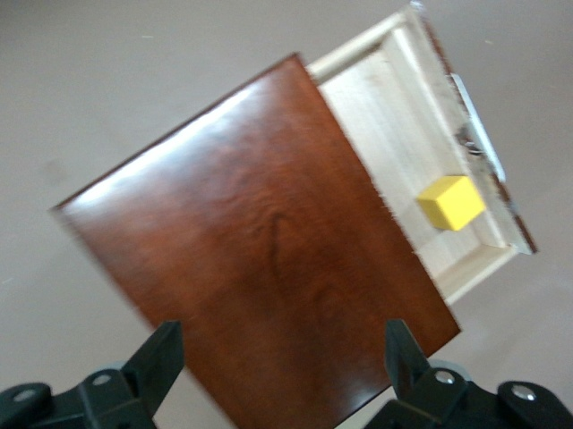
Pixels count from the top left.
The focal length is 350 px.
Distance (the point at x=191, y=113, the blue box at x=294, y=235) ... not in frame
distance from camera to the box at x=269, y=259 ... 13.2 inches
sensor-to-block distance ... 16.2 inches
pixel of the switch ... not in the image
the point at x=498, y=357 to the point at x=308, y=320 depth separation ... 11.5 inches
